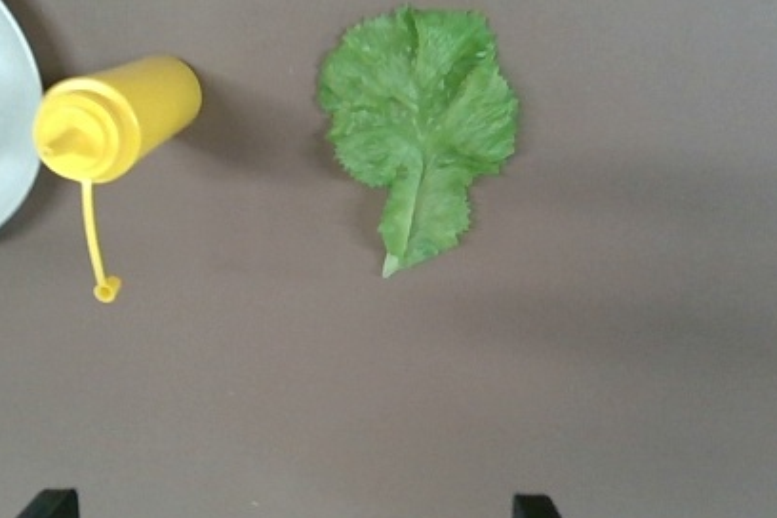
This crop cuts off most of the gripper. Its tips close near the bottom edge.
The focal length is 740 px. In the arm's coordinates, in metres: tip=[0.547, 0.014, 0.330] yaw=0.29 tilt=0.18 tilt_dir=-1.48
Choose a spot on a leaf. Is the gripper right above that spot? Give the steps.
Leaf: pixel (419, 105)
Where the gripper would land: (347, 187)
Offset right in the image ≈ 0.044 m
Offset up in the image ≈ 0.055 m
Image right, in the arm's axes = (cos(yaw), sin(yaw)) = (cos(0.29), sin(0.29)) = (0.958, 0.286)
Image up, in the arm's axes = (-sin(yaw), cos(yaw)) = (-0.286, 0.958)
Move = offset right × image right + offset up × image up = 0.044 × (0.958, 0.286) + 0.055 × (-0.286, 0.958) = (0.026, 0.065) m
Target = tip + move = (0.547, 0.014) + (0.026, 0.065) = (0.573, 0.079) m
Length of the move = √(0.026² + 0.065²) = 0.070 m
Lined up (within 0.02 m)? 0.070 ≥ 0.02, so no
